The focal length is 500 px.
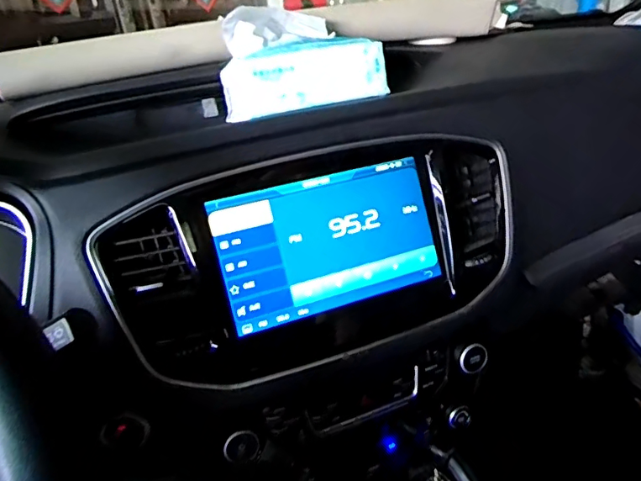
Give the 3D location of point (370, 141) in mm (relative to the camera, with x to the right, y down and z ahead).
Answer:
(45, -89, 452)

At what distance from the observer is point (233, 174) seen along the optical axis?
41.9cm

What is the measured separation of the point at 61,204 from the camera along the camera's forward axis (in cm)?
38.6

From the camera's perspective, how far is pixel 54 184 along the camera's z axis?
37.7 cm

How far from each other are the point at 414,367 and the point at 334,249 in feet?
0.458

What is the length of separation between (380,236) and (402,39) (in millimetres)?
302

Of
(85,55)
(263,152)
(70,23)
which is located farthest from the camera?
(70,23)

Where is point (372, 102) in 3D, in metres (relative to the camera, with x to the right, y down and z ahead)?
(0.048, -0.126, 0.456)

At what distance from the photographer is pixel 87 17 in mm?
2291

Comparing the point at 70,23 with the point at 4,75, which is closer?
the point at 4,75

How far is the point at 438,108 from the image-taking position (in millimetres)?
482

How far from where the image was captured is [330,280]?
1.432 ft

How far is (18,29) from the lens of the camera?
205.5 centimetres

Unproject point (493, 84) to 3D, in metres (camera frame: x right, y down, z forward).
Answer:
(0.173, -0.156, 0.500)

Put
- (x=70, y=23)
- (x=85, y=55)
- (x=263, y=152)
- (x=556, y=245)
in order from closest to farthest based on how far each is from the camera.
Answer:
1. (x=263, y=152)
2. (x=85, y=55)
3. (x=556, y=245)
4. (x=70, y=23)

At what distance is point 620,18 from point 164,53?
77.0 centimetres

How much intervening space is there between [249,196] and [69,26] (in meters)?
2.277

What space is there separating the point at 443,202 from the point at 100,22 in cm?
240.0

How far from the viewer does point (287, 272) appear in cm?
43.0

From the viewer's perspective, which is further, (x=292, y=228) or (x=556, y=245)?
(x=556, y=245)

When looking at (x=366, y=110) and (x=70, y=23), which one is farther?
(x=70, y=23)

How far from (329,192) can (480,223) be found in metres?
0.166

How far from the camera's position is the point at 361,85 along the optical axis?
1.476 feet
